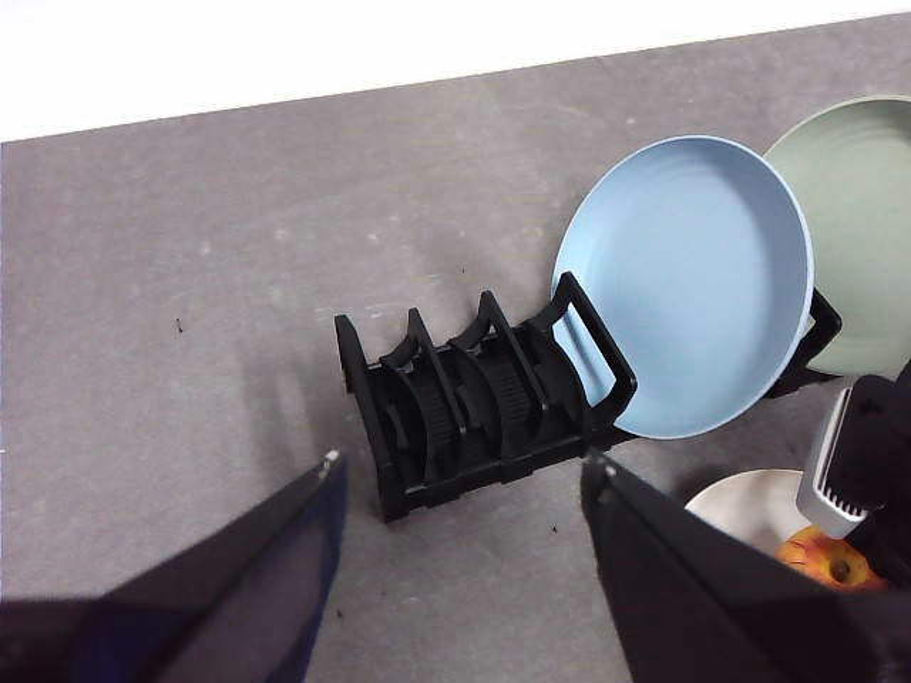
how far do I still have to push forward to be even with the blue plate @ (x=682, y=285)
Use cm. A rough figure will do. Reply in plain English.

The along-axis distance from the fingertips to the blue plate @ (x=682, y=285) works out to 33 centimetres.

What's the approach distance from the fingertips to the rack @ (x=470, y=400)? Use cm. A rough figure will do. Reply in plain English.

To be level with the rack @ (x=470, y=400), the gripper must still advance 33 centimetres.

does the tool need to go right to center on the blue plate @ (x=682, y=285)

Yes.

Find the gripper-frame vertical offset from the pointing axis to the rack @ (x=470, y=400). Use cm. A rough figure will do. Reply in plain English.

For the arm to point straight at the rack @ (x=470, y=400), its up/down shift in gripper coordinates is 14 centimetres down.

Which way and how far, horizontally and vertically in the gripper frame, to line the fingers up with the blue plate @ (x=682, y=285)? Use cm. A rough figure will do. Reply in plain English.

To line the gripper up with the blue plate @ (x=682, y=285) in its own frame, it should move 15 centimetres to the right and 5 centimetres down.

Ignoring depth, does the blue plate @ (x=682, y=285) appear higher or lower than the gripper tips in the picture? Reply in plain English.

In the picture, the blue plate @ (x=682, y=285) appears higher than the gripper tips.

